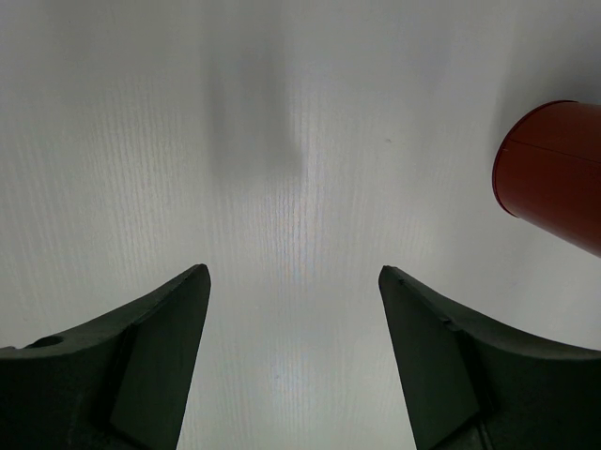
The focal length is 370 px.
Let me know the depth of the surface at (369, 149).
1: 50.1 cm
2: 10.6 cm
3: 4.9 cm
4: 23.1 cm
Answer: 4
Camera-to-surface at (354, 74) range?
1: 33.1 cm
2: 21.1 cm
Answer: 2
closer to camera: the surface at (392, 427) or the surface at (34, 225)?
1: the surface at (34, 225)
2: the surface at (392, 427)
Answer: 1
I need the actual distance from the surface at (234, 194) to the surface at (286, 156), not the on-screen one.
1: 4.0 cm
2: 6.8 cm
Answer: 1
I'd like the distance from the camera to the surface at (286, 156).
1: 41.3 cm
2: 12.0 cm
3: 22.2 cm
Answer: 3
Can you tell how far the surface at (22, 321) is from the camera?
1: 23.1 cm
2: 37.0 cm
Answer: 1
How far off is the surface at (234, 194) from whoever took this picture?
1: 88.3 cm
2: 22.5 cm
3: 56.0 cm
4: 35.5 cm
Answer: 2
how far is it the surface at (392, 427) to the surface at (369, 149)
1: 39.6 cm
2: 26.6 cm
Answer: 2
